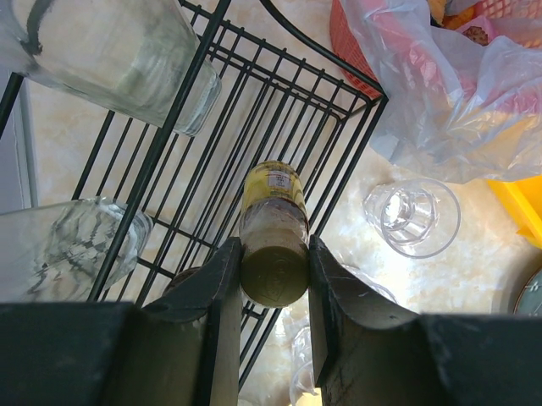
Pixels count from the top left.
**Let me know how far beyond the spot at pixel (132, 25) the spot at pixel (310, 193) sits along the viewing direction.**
roughly 30.3 cm

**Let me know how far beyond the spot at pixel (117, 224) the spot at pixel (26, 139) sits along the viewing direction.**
roughly 16.4 cm

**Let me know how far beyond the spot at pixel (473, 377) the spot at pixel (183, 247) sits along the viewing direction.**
roughly 39.1 cm

